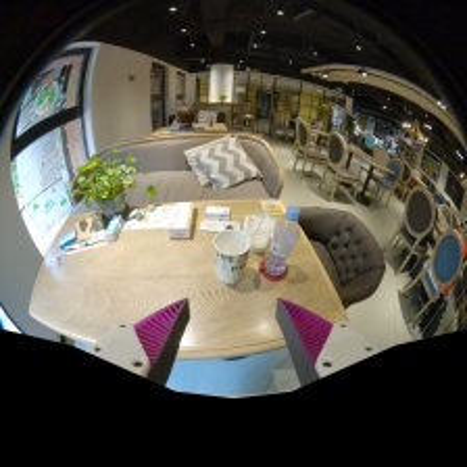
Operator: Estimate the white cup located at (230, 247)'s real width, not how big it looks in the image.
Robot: about 7.3 cm
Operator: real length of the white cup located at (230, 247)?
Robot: about 14.6 cm
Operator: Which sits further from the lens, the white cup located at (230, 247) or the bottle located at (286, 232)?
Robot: the white cup
